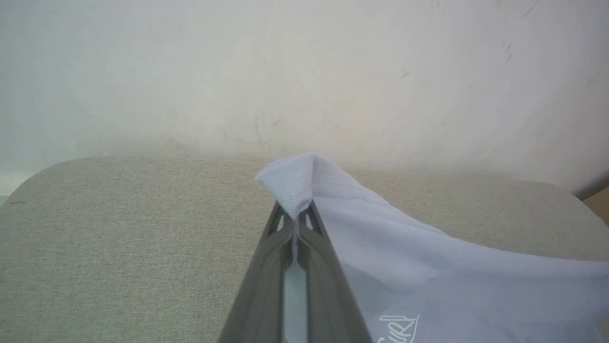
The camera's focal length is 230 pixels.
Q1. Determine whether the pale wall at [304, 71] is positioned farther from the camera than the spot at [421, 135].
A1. No

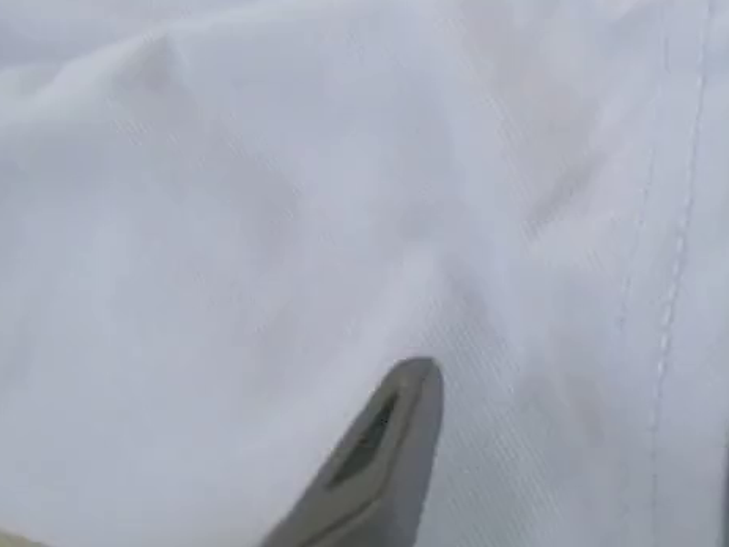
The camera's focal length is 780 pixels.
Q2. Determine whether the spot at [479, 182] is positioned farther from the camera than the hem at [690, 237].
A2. Yes

